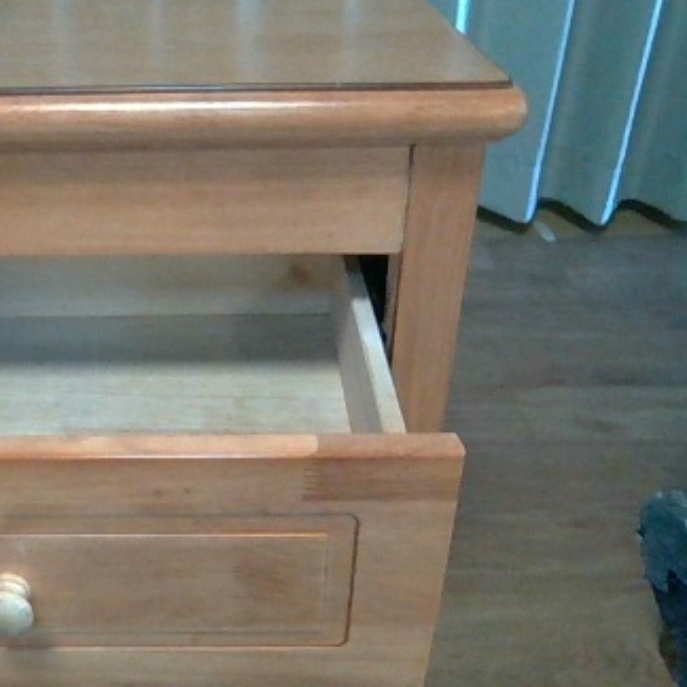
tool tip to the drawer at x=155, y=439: 22.7 centimeters.
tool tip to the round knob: 26.8 centimeters.
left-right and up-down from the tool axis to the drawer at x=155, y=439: 3.3 centimeters to the left, 12.5 centimeters down.
